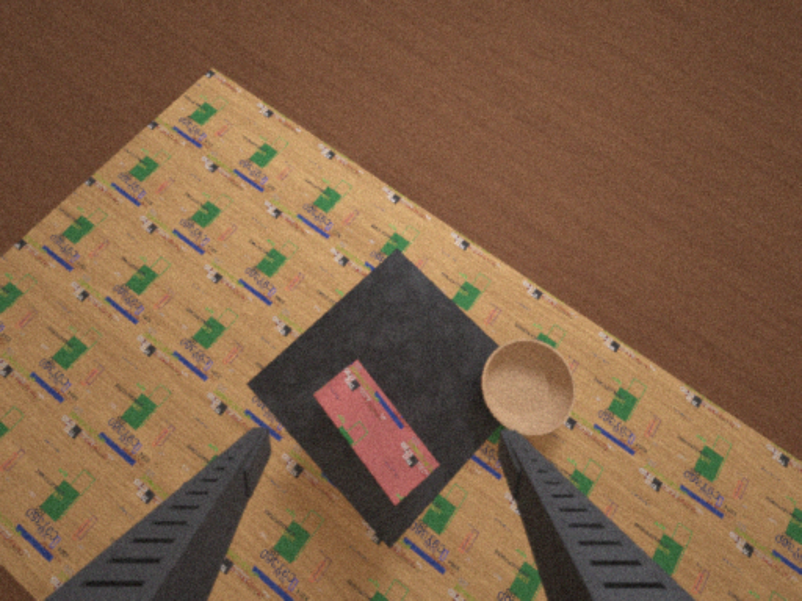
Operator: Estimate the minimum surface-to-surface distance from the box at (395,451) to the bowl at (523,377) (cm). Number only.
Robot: 11
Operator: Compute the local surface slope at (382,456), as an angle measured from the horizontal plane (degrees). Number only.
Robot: 0
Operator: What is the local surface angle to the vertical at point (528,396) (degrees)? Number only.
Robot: 90
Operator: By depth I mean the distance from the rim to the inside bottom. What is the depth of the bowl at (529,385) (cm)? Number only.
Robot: 4
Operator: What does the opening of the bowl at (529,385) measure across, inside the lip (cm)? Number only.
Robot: 14
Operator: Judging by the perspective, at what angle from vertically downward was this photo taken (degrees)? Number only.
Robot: 15
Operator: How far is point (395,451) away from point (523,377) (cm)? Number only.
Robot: 26
